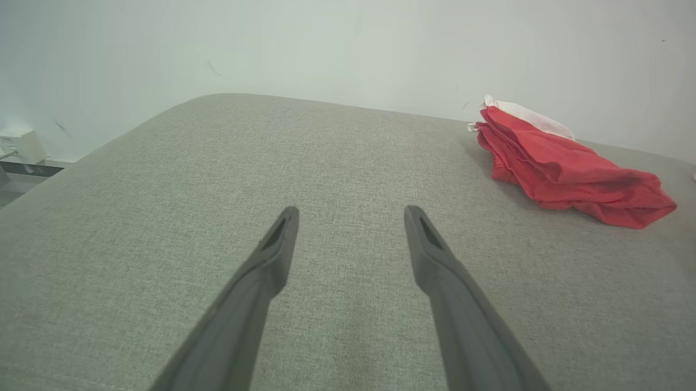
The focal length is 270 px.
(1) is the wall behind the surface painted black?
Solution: no, the wall is white
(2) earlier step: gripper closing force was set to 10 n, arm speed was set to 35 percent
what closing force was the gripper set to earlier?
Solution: 10 n
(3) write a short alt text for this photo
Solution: a robot gripper reaches over a grey surface with a crumpled red cloth near the back right.
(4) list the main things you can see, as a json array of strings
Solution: ["red cloth", "grey fabric-like surface", "gripper fingers", "white wall"]
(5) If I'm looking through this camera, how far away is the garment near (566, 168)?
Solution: 22.5 centimeters
